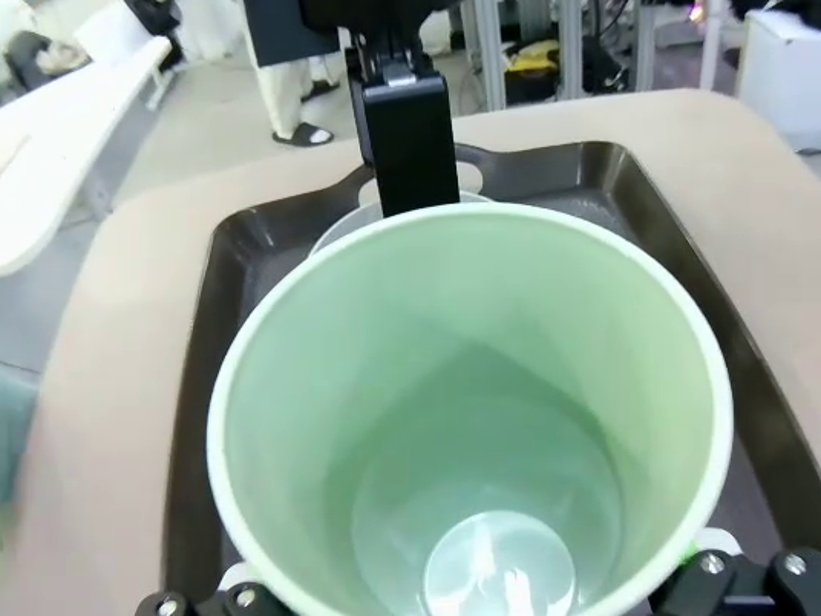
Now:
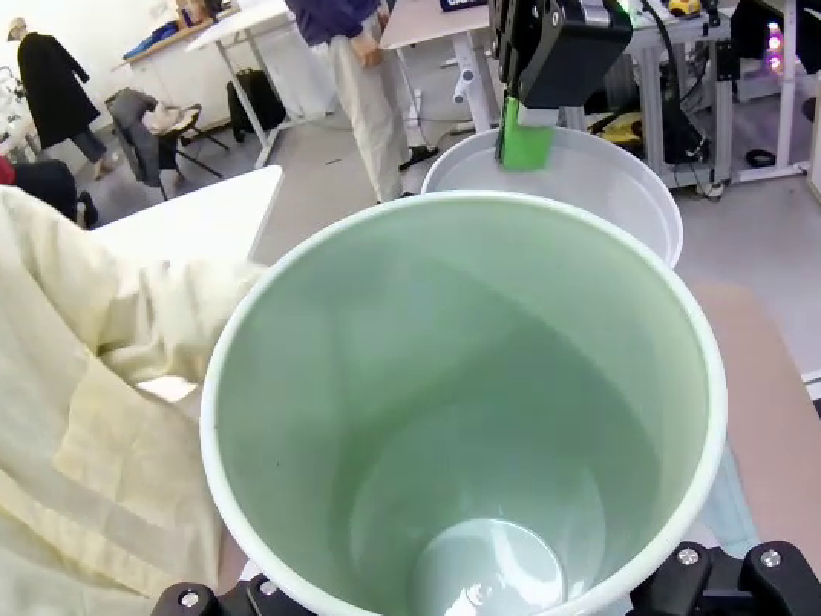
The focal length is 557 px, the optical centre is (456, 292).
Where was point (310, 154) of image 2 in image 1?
[206, 93]
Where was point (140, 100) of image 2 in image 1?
[34, 39]
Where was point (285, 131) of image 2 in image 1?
[182, 72]
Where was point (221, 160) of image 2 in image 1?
hidden
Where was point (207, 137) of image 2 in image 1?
hidden
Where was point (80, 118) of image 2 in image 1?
out of view
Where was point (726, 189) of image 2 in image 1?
hidden
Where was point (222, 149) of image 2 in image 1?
hidden
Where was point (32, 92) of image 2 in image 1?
out of view
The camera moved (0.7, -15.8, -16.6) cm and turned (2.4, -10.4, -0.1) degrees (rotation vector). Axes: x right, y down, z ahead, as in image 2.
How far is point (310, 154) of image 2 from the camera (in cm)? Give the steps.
Same point in image 1: (206, 93)
Lens distortion: too large to triangulate
Depth: about 303.0 cm
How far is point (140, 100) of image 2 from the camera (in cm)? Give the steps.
Same point in image 1: (34, 39)
Lens distortion: too large to triangulate
Depth: about 291.3 cm
